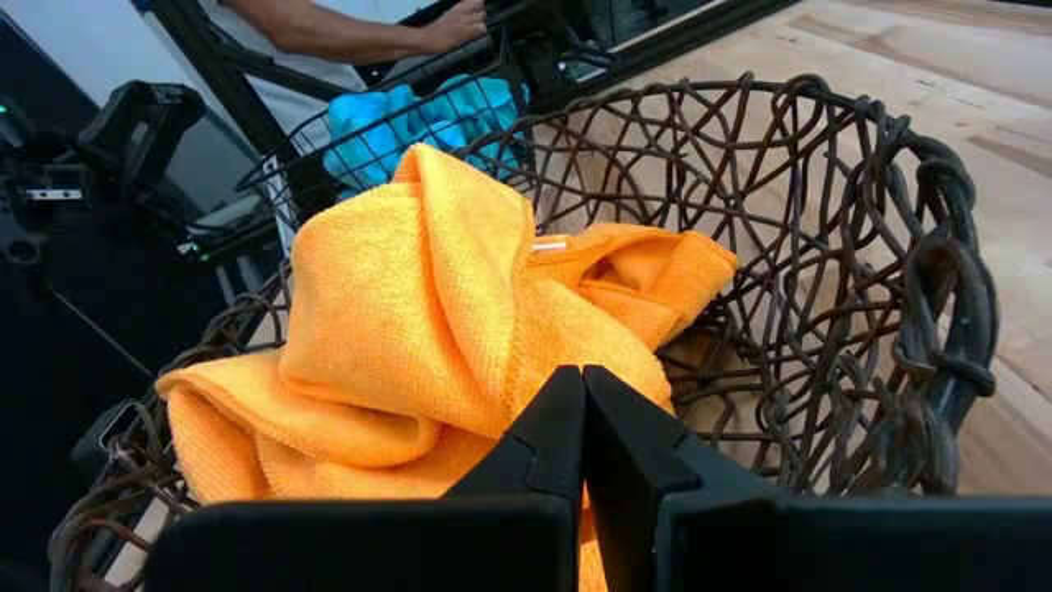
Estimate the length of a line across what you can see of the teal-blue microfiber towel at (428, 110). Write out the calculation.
Real size ≈ 21.4 cm
Endpoints: (325, 155), (501, 79)
Size in pixels = √((501 - 325)² + (155 - 79)²) = 192 px
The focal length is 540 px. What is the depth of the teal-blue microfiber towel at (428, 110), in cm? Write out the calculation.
Depth = focal length · real size / size in pixels = 540 · 21.4 / 192 = 60.2 cm
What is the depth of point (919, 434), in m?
0.090
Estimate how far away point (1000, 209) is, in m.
0.273
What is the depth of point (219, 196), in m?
2.189
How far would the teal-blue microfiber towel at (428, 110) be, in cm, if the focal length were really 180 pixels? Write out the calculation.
Depth = focal length · real size / size in pixels = 180 · 21.4 / 192 = 20.1 cm
